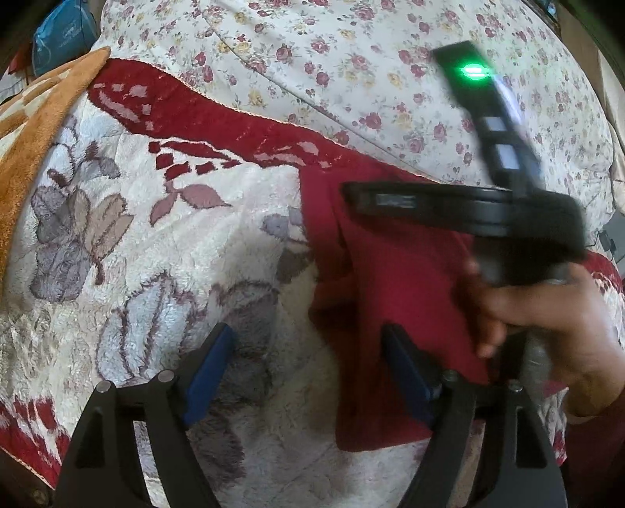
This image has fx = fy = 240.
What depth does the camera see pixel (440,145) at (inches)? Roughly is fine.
12 in.

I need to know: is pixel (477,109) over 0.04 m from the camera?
Yep.

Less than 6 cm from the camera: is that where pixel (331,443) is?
Nope.

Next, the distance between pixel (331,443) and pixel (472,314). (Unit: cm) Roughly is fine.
11 cm.

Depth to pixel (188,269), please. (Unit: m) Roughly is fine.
0.15 m.

